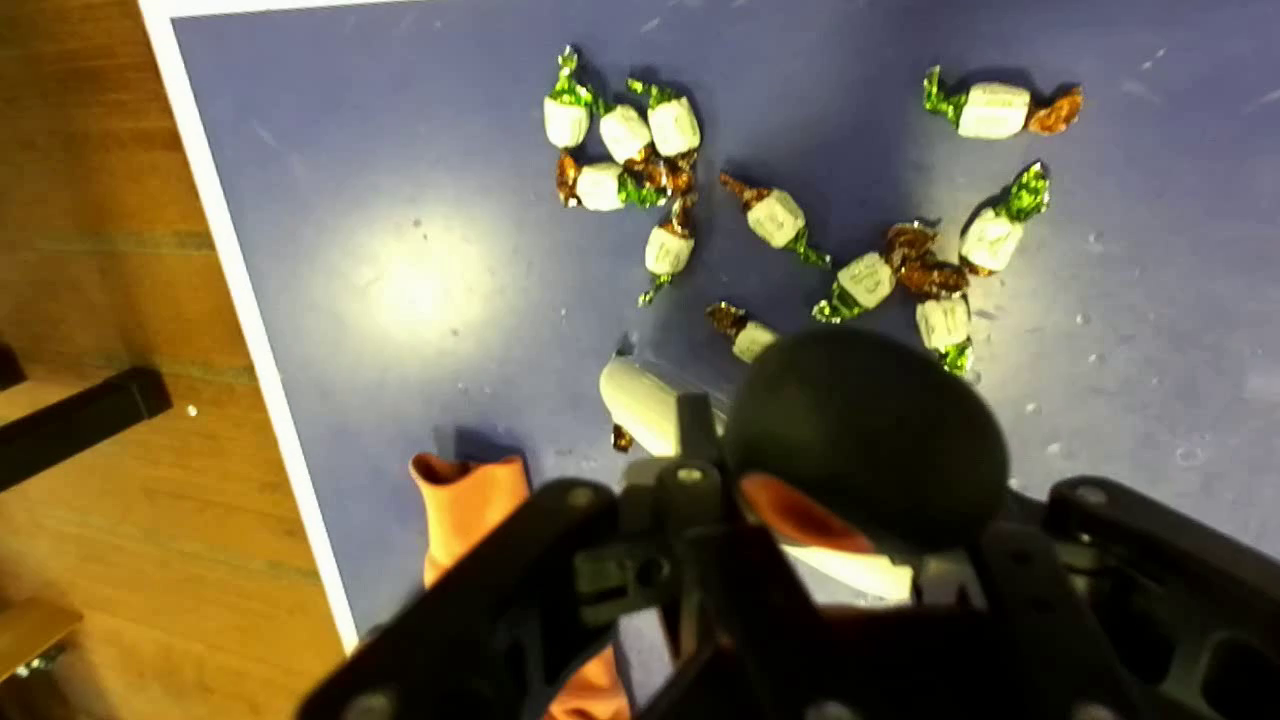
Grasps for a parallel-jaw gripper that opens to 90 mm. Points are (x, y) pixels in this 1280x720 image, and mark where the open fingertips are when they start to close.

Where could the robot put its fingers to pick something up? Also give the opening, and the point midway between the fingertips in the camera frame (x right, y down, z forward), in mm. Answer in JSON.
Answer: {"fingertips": [[963, 160], [1002, 53]], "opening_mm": 41, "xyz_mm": [133, -100, 291]}

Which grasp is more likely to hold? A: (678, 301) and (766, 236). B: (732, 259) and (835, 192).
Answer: B

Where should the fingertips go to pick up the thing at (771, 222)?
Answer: [[717, 260], [816, 146]]

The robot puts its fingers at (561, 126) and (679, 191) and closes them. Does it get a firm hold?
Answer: No

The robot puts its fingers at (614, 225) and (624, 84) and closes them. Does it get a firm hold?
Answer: Yes

